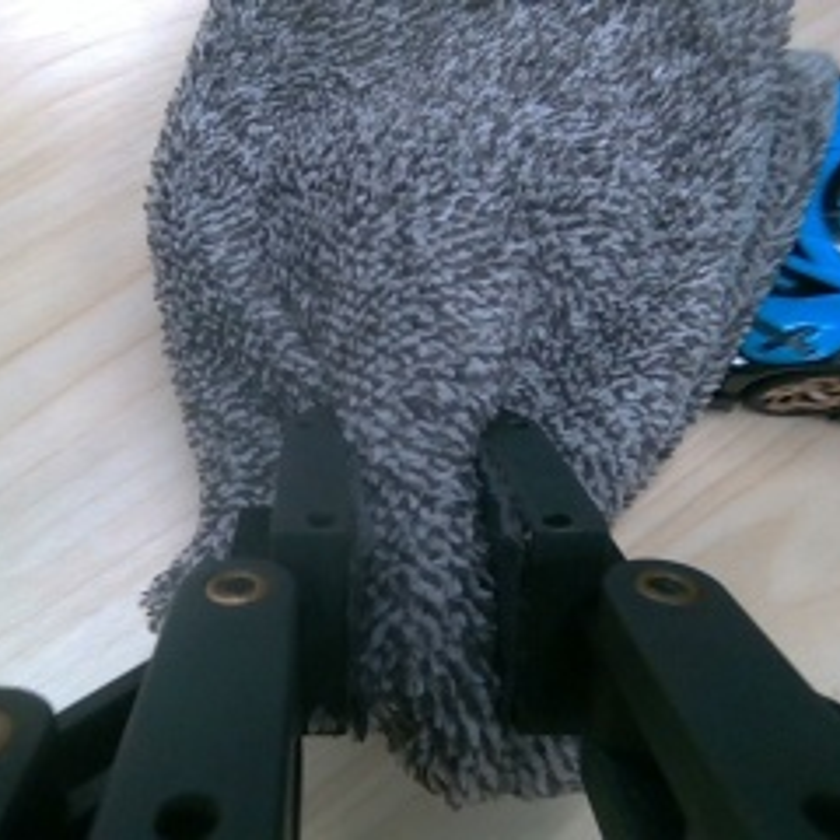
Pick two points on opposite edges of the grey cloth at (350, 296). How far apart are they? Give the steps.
True span ≈ 8.4 cm
Endpoints: (152, 218), (683, 427)
Span in the image = sqrt((683 - 152)^2 + (427 - 218)^2) = 571 px
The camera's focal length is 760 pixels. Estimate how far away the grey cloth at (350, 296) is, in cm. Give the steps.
Distance from the camera = focal length * true span / span in the image = 760 * 8.4 / 571 = 11.2 cm
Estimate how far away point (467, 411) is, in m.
0.097
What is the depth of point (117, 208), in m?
0.152
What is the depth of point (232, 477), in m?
0.098
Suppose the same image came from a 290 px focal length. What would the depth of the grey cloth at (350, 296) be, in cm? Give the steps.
Distance from the camera = focal length * true span / span in the image = 290 * 8.4 / 571 = 4.3 cm
